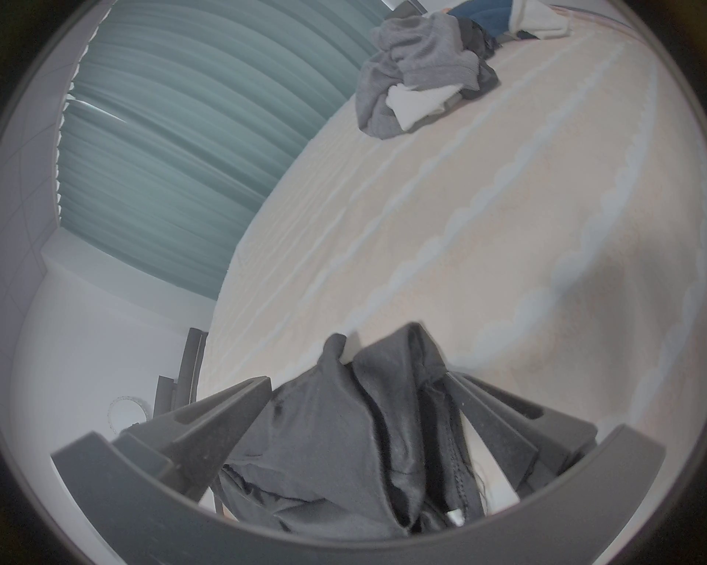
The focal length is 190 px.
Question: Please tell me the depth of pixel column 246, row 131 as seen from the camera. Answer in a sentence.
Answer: Seen from the camera, pixel column 246, row 131 lies at a depth of 98.9 centimetres.

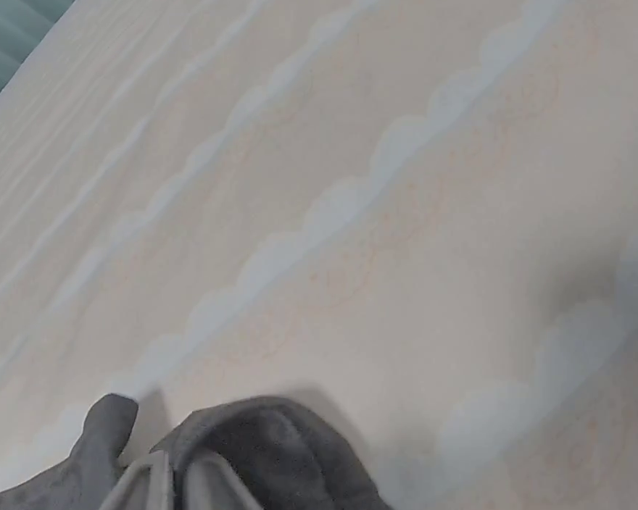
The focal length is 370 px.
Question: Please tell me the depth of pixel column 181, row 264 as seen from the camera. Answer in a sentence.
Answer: Seen from the camera, pixel column 181, row 264 lies at a depth of 15.0 centimetres.

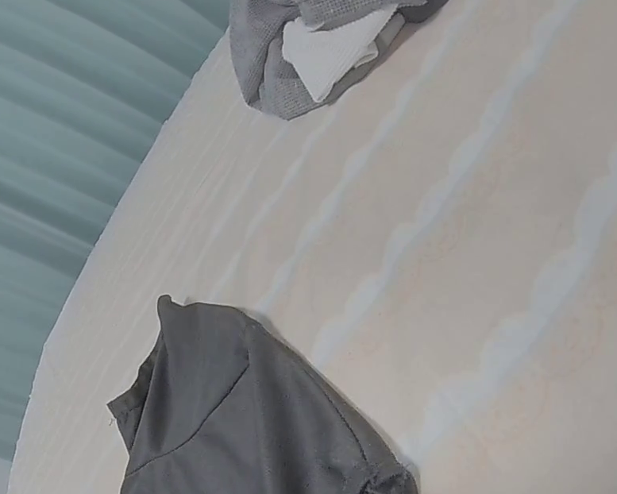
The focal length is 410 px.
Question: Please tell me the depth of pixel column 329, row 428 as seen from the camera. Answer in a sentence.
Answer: Seen from the camera, pixel column 329, row 428 lies at a depth of 17.4 centimetres.

